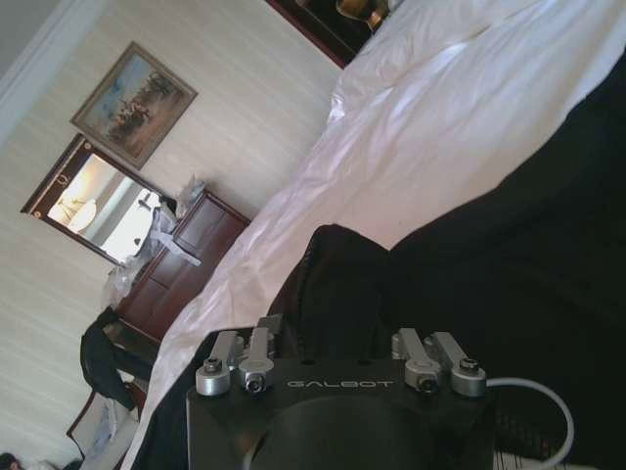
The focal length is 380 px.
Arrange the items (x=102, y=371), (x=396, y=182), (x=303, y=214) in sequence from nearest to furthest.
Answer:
(x=396, y=182) < (x=303, y=214) < (x=102, y=371)

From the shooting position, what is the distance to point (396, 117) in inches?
24.86

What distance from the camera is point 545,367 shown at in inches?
7.58

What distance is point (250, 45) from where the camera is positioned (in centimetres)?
322.6

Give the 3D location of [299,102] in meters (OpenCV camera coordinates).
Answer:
(-0.079, -1.197, 3.377)

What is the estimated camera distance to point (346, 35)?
3202 mm

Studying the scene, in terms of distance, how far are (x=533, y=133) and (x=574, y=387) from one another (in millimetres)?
206

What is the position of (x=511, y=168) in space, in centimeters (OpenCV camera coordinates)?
(16.2, -5.5, 30.5)

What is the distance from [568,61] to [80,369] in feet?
12.455

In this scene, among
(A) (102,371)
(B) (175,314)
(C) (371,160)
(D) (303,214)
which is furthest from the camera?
(B) (175,314)

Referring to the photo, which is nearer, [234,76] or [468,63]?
[468,63]

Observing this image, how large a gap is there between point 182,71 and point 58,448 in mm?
3337

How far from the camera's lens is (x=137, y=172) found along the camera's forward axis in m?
3.115

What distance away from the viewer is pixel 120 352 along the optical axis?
8.140ft

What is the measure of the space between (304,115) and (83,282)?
234.4 centimetres

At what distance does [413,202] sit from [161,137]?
312.4 cm

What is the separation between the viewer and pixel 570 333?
192 millimetres

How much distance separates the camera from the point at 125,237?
3.113 metres

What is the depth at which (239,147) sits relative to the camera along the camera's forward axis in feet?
10.827

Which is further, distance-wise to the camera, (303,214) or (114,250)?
(114,250)

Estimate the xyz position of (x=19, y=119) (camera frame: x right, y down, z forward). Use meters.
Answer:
(-2.212, -0.901, 2.895)

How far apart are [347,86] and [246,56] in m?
2.310

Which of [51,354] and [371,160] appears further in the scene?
[51,354]
